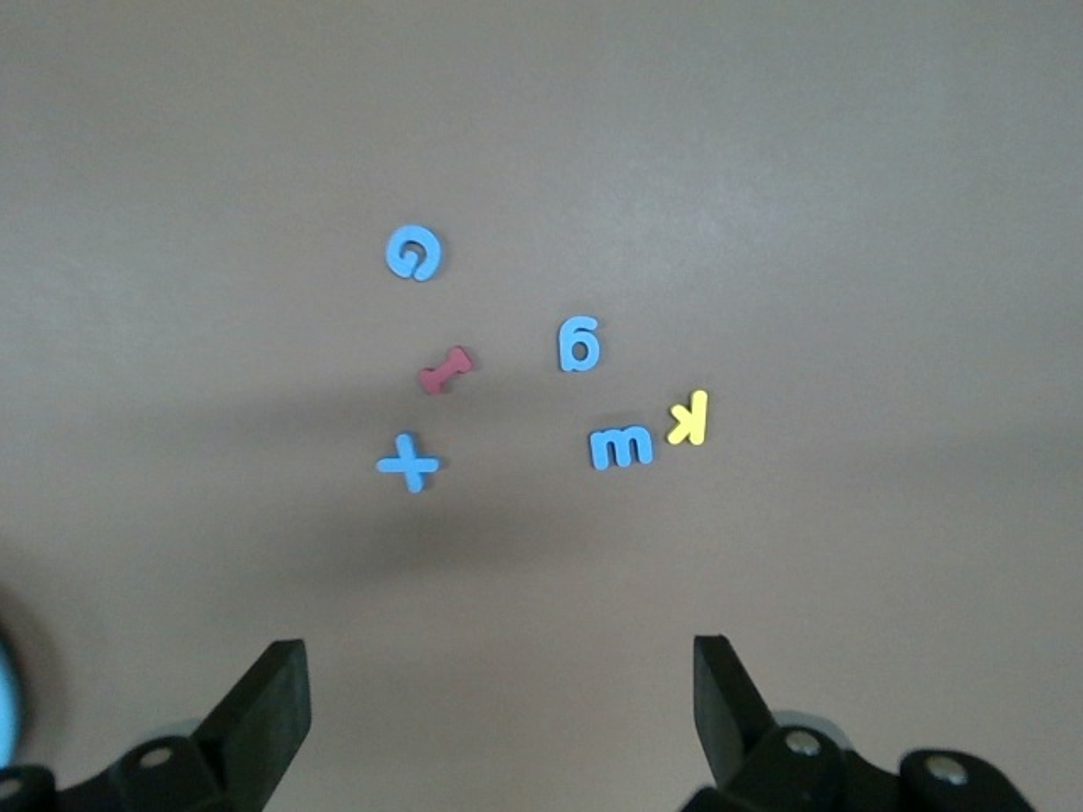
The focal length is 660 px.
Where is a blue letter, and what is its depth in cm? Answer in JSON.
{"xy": [626, 438], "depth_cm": 40.4}
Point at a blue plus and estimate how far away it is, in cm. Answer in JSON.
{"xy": [408, 464], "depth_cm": 40.8}
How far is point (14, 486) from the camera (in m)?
0.42
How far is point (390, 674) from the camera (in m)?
0.44
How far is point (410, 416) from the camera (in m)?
0.41
